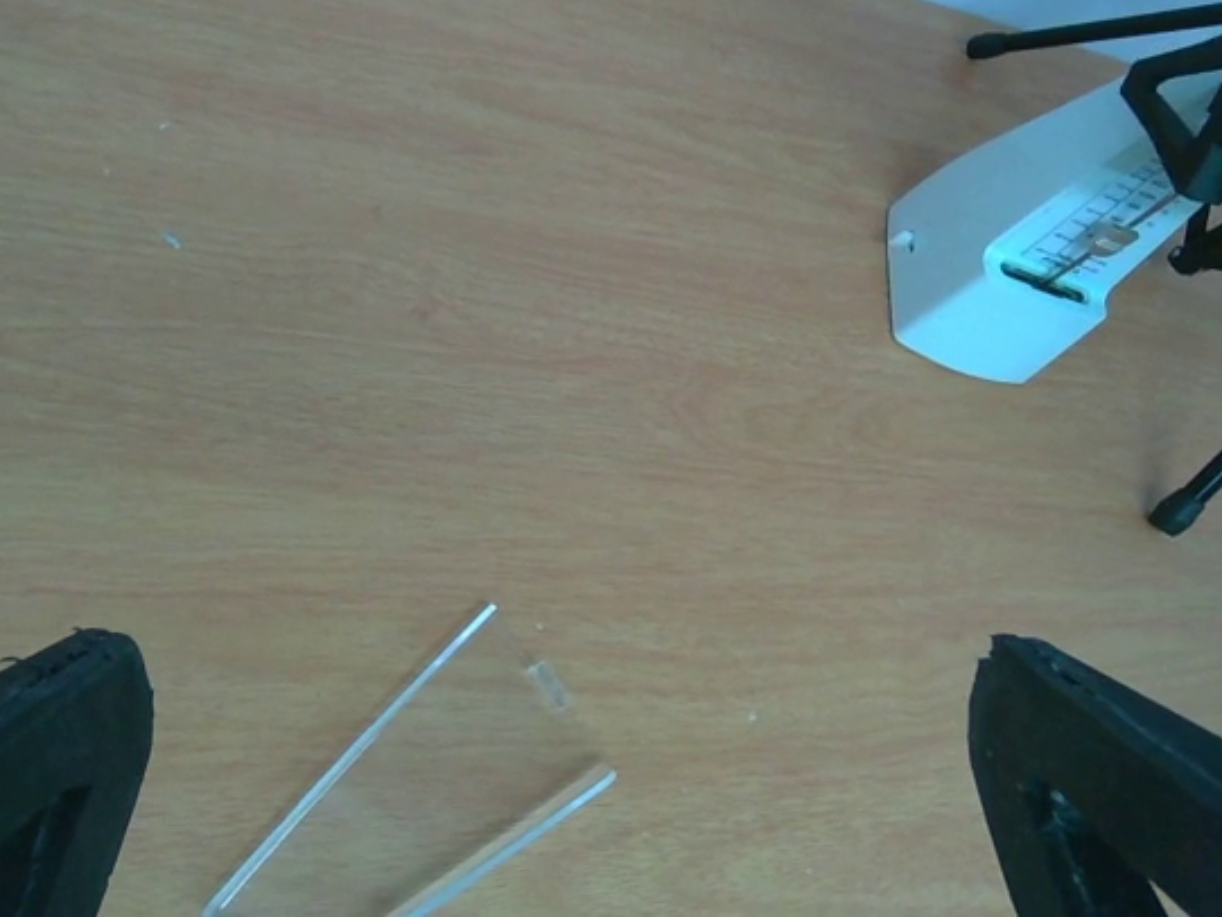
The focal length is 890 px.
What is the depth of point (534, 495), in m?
0.38
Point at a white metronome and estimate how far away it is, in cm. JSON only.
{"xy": [1008, 249], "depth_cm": 44.7}
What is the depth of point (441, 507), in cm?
36.4
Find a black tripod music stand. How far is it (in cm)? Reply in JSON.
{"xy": [1205, 161], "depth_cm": 32.6}
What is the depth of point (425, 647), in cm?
33.8
